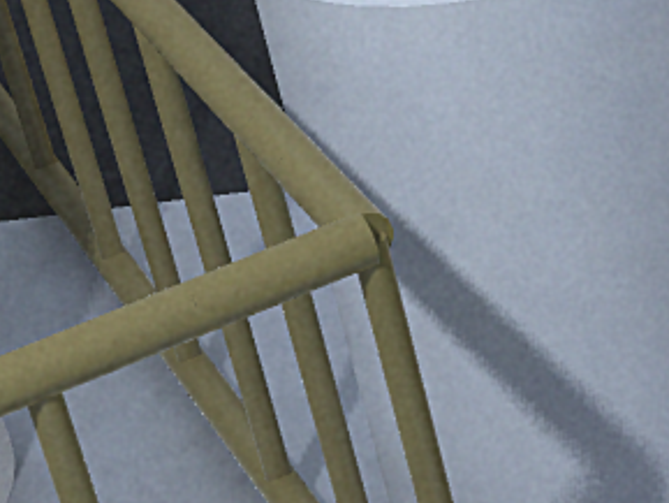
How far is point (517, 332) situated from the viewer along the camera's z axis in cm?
46.1

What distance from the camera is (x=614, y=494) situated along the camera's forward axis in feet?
1.56

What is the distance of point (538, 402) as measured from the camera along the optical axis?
46.7 cm

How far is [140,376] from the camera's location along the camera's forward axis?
0.57 metres

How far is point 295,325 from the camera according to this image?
1.466 feet

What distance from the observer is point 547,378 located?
1.524ft

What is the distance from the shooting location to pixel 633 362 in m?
0.46

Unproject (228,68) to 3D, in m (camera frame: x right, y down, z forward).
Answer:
(-0.015, -0.027, 0.435)

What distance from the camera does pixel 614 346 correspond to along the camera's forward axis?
18.16 inches

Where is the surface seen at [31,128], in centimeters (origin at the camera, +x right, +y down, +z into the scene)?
(-6.4, -2.6, 63.4)

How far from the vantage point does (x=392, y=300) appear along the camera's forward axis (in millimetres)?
392
